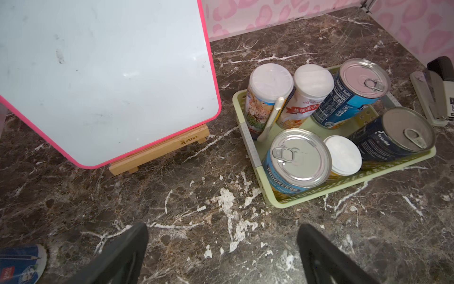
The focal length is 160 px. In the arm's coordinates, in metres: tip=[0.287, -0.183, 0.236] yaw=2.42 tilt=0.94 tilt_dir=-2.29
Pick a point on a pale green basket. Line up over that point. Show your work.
Pale green basket: pixel (346, 180)
Where the gripper would land: (223, 229)
Error right in the picture ≈ 0.202 m
Error up in the picture ≈ 0.064 m
Picture right, in the arm's axes = (cos(yaw), sin(yaw)) = (cos(2.42), sin(2.42)) = (-0.751, 0.661)
Picture up, in the arm's axes = (-sin(yaw), cos(yaw)) = (-0.661, -0.751)
Move = error right · picture right + error up · picture up = 0.202 · (-0.751, 0.661) + 0.064 · (-0.661, -0.751) = (-0.194, 0.085) m
Target = tip + move = (0.287, -0.183) + (-0.194, 0.085) = (0.093, -0.098) m
Length of the move = √((-0.194)² + 0.085²) = 0.212 m
Lined up before moving (within 0.02 m)? 0.212 ≥ 0.02, so no
